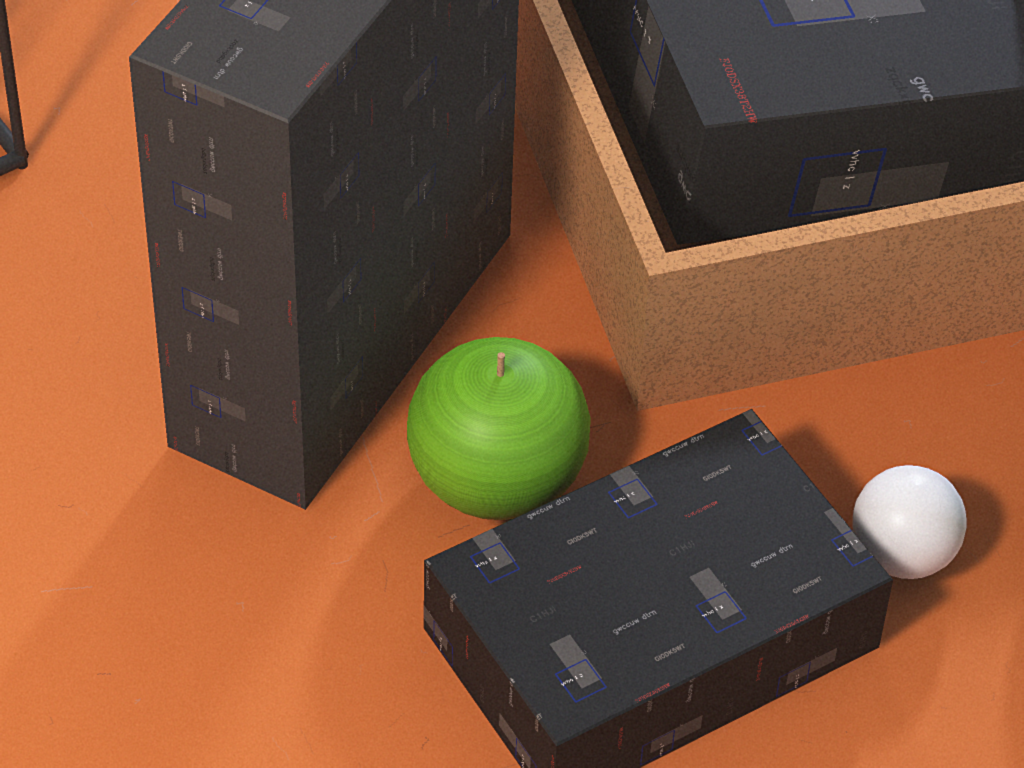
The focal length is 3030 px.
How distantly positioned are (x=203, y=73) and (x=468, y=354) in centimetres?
16.5

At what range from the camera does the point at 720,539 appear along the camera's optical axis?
1.033 metres

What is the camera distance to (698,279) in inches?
42.25

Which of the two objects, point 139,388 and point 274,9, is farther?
point 139,388

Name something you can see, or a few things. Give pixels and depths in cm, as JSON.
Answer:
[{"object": "box", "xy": [314, 212], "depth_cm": 98.4}]

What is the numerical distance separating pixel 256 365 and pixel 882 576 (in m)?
0.225

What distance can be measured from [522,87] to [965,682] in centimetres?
30.8

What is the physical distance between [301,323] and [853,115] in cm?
23.8

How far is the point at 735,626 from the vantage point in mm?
1010

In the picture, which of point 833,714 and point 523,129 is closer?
point 833,714

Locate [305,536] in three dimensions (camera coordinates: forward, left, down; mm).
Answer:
(1081, 74, 54)

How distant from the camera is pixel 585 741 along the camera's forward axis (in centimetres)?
98.7

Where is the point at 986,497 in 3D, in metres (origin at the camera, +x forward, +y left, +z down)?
(1.100, -0.172, 0.041)

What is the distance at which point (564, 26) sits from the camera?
3.751 feet

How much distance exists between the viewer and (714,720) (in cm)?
102.6

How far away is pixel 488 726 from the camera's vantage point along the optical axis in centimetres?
103.1

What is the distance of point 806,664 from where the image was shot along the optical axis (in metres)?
1.034

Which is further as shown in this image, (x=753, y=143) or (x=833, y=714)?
(x=753, y=143)
